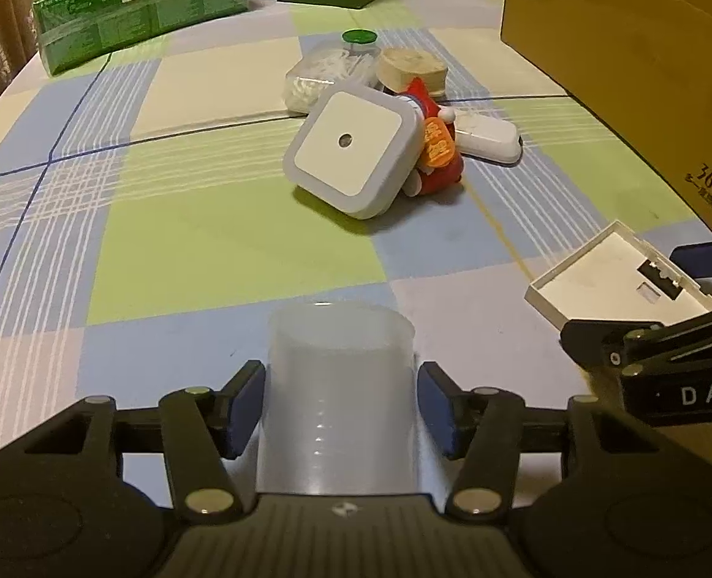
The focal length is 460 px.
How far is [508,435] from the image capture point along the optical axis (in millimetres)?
82

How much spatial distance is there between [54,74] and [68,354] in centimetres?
40.5

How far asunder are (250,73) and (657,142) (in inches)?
13.61

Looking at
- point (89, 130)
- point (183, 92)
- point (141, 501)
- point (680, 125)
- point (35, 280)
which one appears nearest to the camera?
point (141, 501)

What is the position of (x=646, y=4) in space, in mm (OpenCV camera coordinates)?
(210, -197, 230)

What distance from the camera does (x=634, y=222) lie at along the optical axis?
248 mm

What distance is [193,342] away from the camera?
192 mm

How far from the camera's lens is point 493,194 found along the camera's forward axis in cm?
26.2

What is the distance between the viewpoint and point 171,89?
1.168 ft

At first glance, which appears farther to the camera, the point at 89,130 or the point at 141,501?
the point at 89,130

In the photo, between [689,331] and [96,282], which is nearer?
[689,331]

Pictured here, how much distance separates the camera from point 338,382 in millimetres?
140

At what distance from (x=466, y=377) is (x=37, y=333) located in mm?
206

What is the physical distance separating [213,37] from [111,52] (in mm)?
126

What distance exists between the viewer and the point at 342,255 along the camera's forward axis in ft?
0.744

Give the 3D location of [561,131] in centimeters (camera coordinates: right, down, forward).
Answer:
(16.1, -12.0, 31.6)

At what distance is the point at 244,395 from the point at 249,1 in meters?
0.602

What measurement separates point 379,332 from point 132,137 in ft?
0.879

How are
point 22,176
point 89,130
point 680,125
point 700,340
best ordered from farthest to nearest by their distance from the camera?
point 89,130 → point 22,176 → point 680,125 → point 700,340

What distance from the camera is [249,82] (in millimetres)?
358

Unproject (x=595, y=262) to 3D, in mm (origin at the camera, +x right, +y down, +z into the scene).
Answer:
(129, -13, 224)

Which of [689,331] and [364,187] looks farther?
[364,187]

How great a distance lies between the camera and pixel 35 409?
16.3 centimetres
